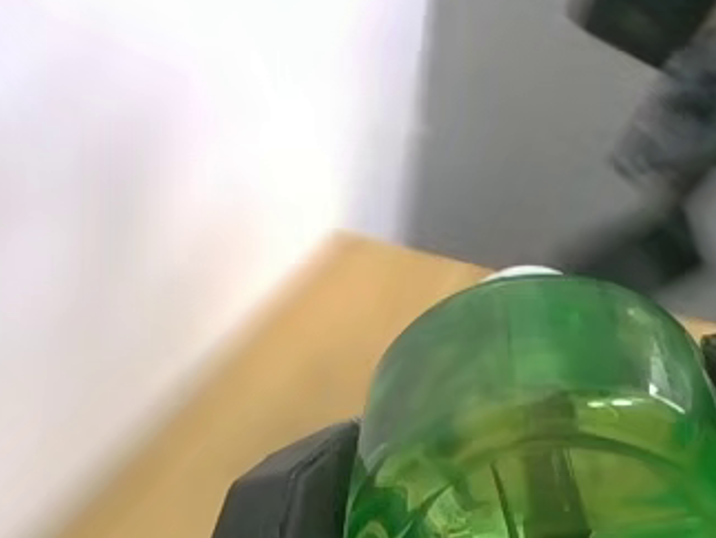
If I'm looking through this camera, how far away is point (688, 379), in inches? 3.3in
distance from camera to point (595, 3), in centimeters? 24.1cm
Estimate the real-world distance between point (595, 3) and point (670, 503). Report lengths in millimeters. 191mm
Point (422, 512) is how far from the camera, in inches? 3.3in
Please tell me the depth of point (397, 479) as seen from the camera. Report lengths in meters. 0.083m
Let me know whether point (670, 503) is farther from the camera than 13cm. Nope
